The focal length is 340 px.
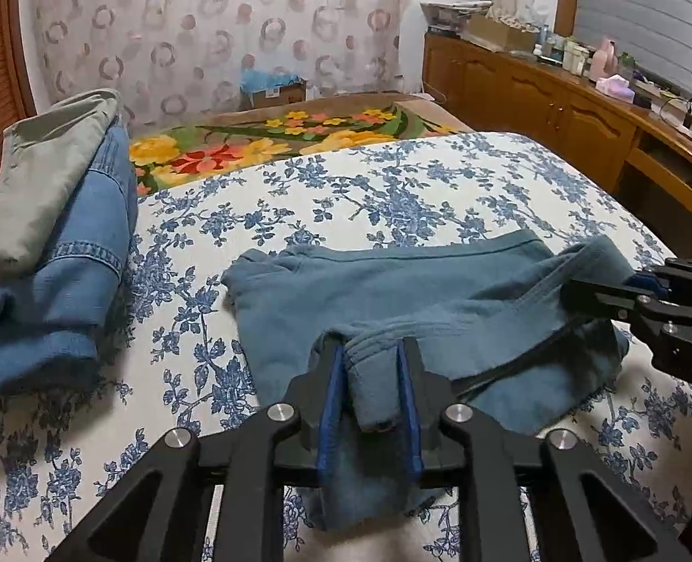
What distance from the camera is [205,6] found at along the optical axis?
48.23 inches

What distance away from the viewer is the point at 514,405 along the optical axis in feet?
0.502

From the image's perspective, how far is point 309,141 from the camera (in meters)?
0.994

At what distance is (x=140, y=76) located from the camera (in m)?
1.350

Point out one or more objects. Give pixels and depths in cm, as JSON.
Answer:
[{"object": "bed", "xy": [437, 182], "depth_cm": 31.7}, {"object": "teal pants", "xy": [409, 292], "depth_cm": 21.0}]

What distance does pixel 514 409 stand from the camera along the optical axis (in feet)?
0.499

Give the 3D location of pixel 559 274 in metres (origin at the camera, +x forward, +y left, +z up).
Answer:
(0.165, -0.119, 0.003)

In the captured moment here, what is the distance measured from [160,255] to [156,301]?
51 millimetres

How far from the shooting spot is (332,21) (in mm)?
1504

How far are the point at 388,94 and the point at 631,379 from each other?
4.888ft

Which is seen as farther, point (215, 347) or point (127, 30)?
point (127, 30)

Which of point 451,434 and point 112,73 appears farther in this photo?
point 112,73

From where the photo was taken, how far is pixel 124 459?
0.143m

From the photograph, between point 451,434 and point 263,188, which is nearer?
point 451,434

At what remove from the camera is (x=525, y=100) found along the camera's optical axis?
1253 mm

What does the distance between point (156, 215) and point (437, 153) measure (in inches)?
12.11

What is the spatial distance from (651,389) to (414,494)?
0.178 m

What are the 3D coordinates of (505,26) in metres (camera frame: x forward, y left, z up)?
(1.206, -0.762, 1.254)
